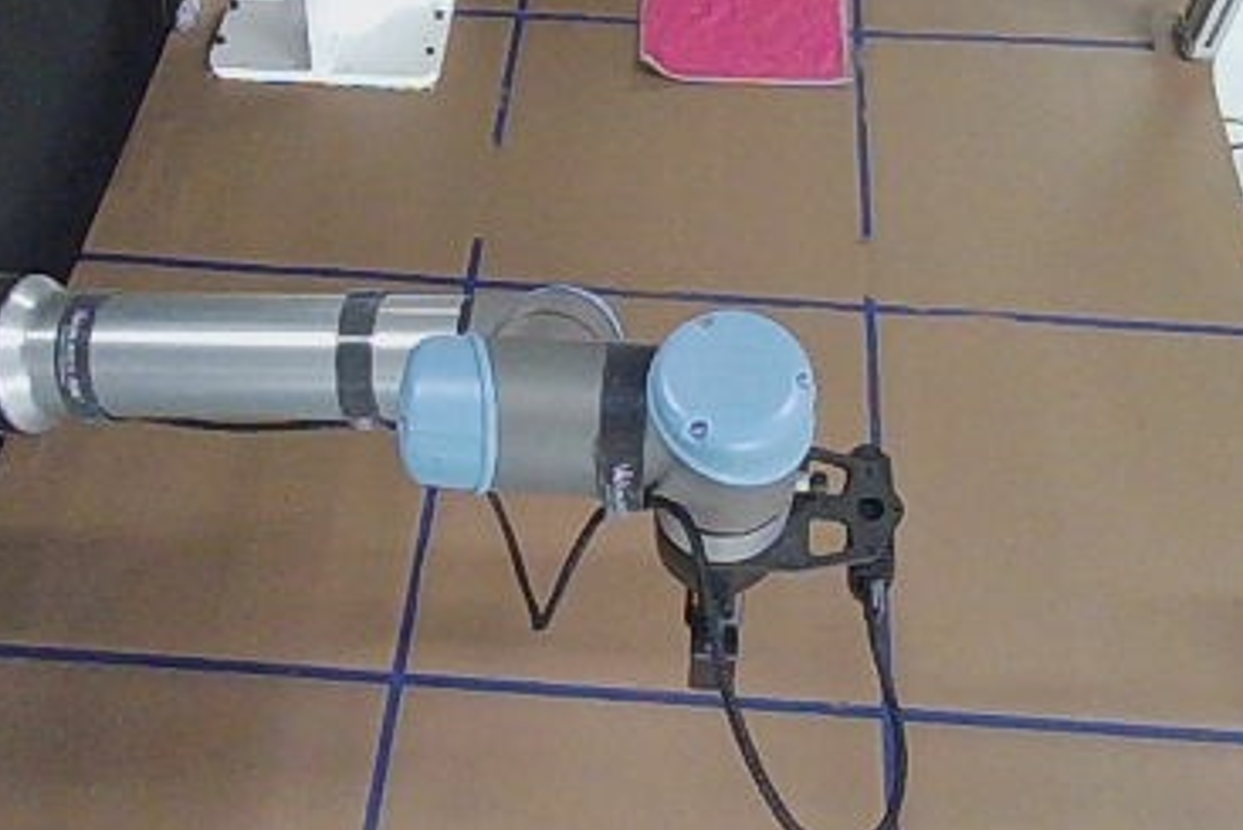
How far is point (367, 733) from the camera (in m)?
0.99
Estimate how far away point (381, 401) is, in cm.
71.3
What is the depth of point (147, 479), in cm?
112.3
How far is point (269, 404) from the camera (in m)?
0.72
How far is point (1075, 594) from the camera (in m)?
1.06
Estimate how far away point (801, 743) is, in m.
0.99
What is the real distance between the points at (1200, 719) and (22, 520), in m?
1.01
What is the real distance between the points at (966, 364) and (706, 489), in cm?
68.1
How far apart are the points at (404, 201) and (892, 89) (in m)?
0.56
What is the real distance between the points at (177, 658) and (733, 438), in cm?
67.9
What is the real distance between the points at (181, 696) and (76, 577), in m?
0.15
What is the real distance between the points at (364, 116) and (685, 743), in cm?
76.7
